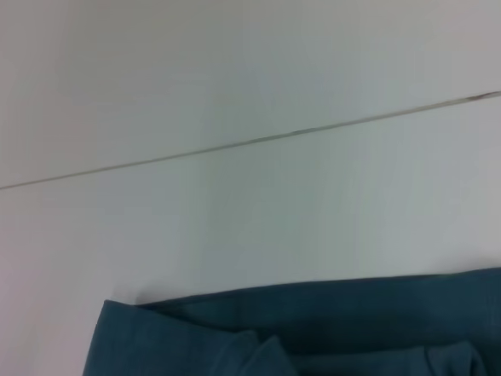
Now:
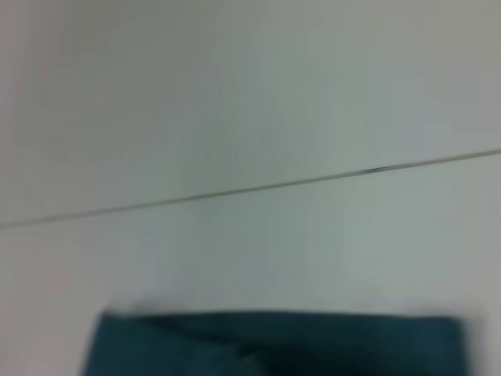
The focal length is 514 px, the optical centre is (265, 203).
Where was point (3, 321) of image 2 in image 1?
[64, 273]
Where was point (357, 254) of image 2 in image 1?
[471, 192]
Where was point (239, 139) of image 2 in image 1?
[316, 71]
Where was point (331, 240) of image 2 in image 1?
[436, 177]
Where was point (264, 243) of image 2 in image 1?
[354, 184]
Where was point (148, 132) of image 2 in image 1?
[210, 70]
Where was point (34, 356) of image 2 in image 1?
[100, 308]
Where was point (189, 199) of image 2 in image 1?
[261, 139]
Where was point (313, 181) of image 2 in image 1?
[409, 112]
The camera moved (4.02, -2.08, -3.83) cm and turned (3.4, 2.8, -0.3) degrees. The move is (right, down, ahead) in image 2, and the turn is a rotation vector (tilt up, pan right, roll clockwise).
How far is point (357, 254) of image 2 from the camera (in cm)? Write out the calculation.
Match in image 1: (471, 192)
Lens distortion: small
With the camera's turn undone = (471, 192) rotated by (-3.4, -2.8, 0.3) degrees = (442, 223)
Disparity in x = 442 - 357 = 85 px
Pixels from centre = 442 - 265 = 177 px
Depth = (focal length * move right - pixels from centre * move ahead) / disparity = (514 * 4.02 - 177 * (-3.83)) / 85 = (2066.28 - (-677.91)) / 85 = 2744.19 / 85 = 32.3 cm
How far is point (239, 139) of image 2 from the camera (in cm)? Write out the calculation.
Match in image 1: (316, 71)
Lens distortion: small
With the camera's turn undone = (316, 71) rotated by (-3.4, -2.8, 0.3) degrees = (291, 104)
Disparity in x = 291 - 239 = 52 px
Pixels from centre = 291 - 265 = 26 px
Depth = (focal length * move right - pixels from centre * move ahead) / disparity = (514 * 4.02 - 26 * (-3.83)) / 52 = (2066.28 - (-99.58)) / 52 = 2165.86 / 52 = 41.7 cm
